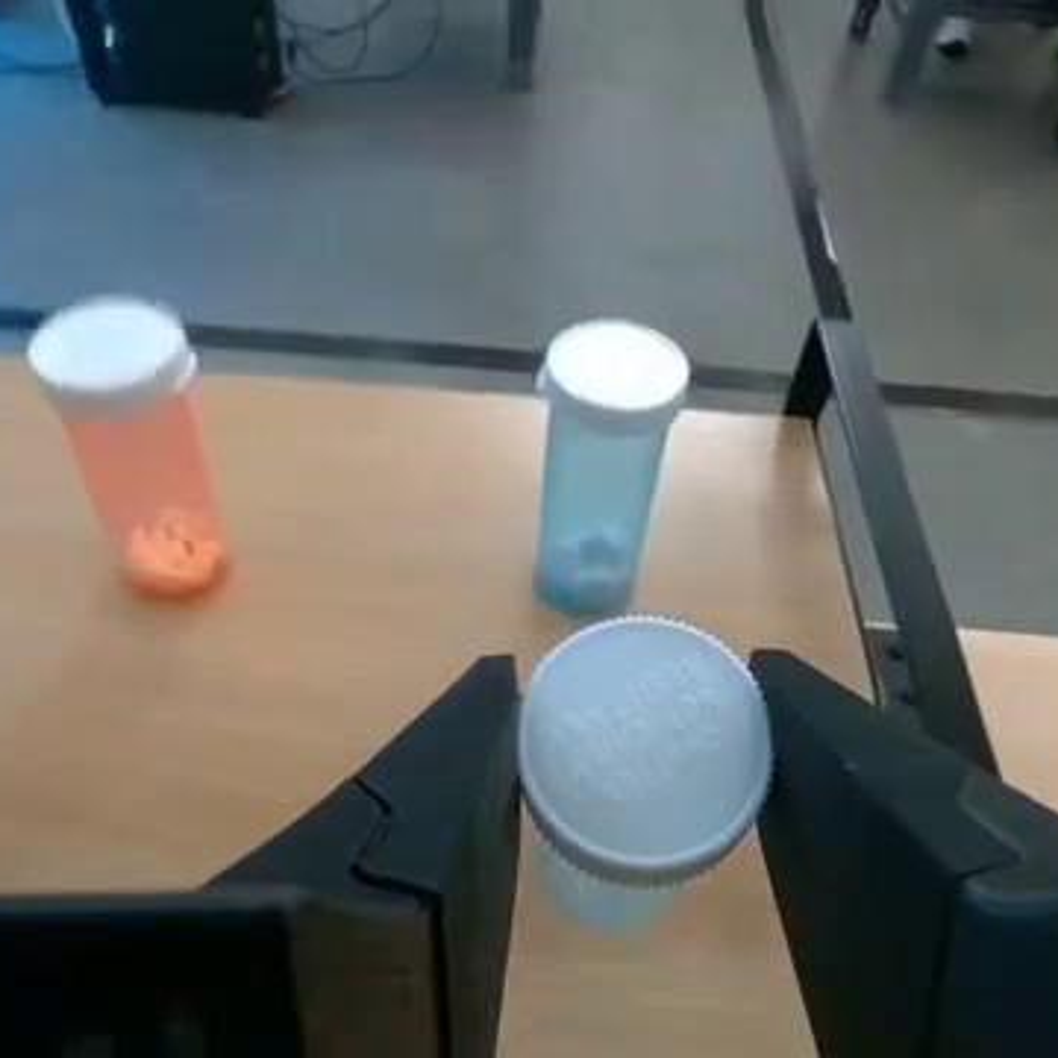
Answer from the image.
**Question:** depth from camera for the orange-red bottle located at (110, 354)
In inches, please. Roughly is fine.
**Answer:** roughly 7 inches

**Question:** What's the actual width across the orange-red bottle located at (110, 354)? In inches, please. Roughly is fine.
**Answer:** roughly 1 inch

**Question:** How far is it from the orange-red bottle located at (110, 354) over to the round white cap located at (645, 745)? In inches, please. Roughly is fine.
**Answer:** roughly 5 inches

**Question:** Guess how far the round white cap located at (645, 745) is from the lens. In inches, please. Roughly is fine.
**Answer:** roughly 4 inches

